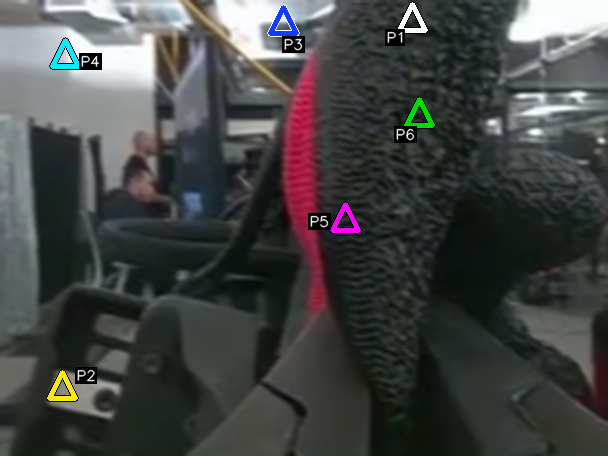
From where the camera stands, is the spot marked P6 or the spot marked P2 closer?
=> spot marked P6
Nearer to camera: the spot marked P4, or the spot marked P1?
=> spot marked P1
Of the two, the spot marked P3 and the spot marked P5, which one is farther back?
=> spot marked P3
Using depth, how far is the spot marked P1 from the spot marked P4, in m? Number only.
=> 6.11
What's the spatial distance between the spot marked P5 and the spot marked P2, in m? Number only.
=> 0.15
